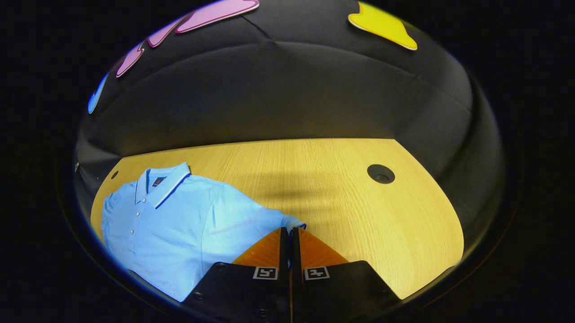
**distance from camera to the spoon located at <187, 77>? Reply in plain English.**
I'd need a view that shows the spoon, and this one doesn't.

**Does this frame include the shirt?**
Yes

